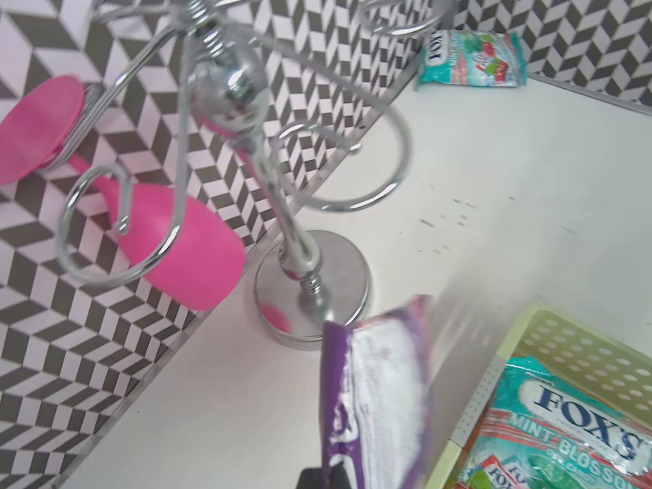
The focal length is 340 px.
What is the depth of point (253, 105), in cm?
17.8
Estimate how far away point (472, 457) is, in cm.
28.4
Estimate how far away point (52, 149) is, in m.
0.179
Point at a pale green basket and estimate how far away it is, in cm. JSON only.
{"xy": [641, 396], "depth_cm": 29.4}
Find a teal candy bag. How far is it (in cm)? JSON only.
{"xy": [463, 56], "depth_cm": 53.2}
